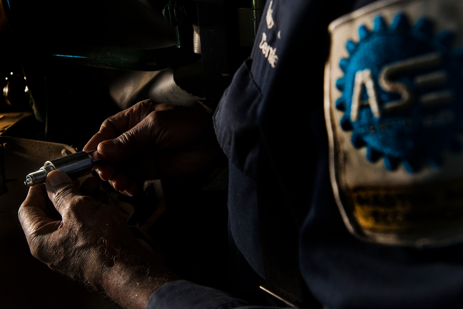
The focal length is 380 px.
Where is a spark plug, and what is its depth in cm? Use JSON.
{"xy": [67, 166], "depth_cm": 35.9}
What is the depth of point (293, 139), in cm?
21.6
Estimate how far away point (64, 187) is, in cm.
35.6
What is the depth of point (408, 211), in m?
0.178
